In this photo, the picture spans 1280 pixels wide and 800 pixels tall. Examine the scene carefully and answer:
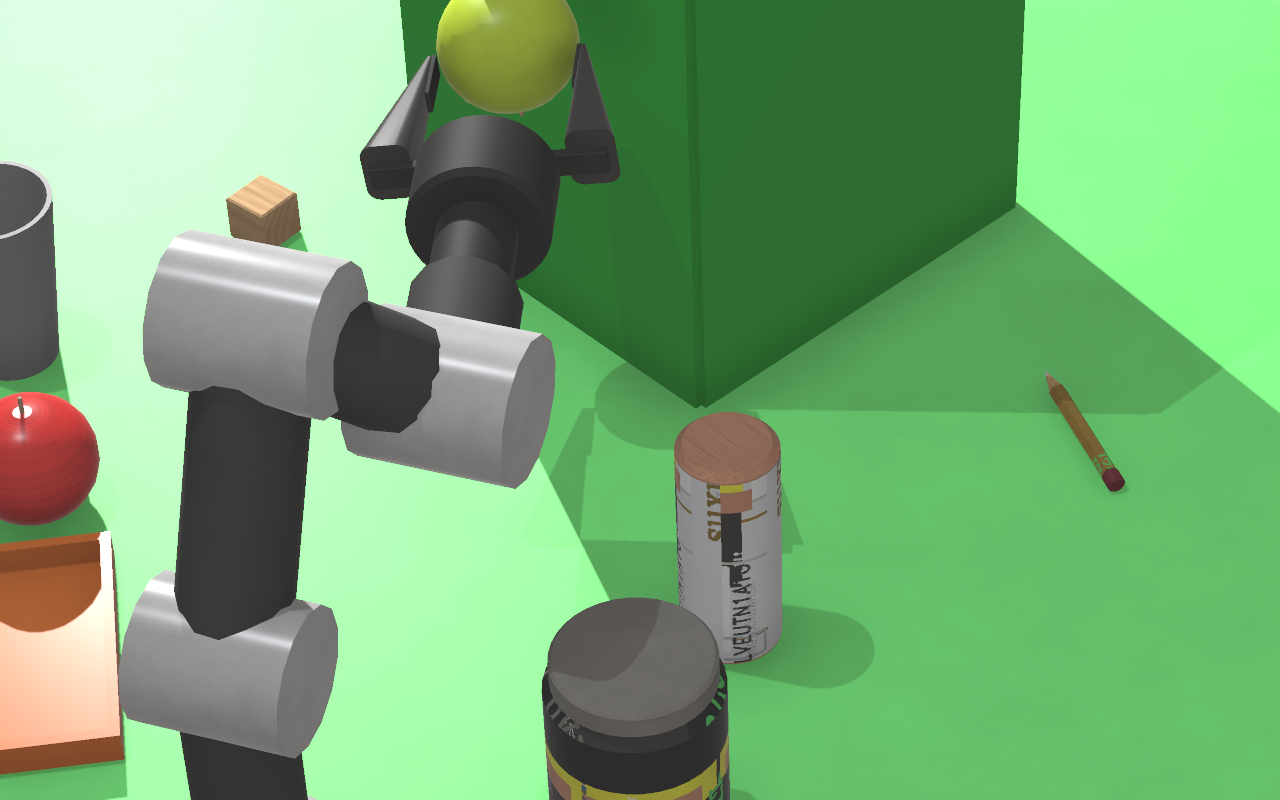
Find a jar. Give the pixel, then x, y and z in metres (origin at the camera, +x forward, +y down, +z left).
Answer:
[636,705], at (1.711, 0.140, 0.002)

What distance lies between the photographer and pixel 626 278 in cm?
205.5

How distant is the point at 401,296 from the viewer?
2.147 m

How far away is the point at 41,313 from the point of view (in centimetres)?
207.9

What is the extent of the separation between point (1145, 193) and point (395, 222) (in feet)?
1.453

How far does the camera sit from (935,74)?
2.066 metres

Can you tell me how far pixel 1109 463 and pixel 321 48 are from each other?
611mm

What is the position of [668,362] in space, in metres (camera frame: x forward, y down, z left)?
(2.064, -0.021, -0.016)

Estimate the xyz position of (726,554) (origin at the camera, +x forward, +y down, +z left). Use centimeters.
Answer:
(186.0, 7.7, -4.3)

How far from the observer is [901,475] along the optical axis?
6.627 feet

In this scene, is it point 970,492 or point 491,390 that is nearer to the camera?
point 491,390

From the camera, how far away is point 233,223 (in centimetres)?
218.3

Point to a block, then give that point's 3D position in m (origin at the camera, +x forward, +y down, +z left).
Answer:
(263, 212), at (2.162, -0.109, 0.219)

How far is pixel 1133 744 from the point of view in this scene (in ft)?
6.123

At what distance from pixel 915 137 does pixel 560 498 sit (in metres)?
0.289

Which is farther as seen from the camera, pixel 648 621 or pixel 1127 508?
pixel 1127 508

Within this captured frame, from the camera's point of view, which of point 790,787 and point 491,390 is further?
point 790,787

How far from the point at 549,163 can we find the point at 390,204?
0.415 m

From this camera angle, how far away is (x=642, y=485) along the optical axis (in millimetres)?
2020
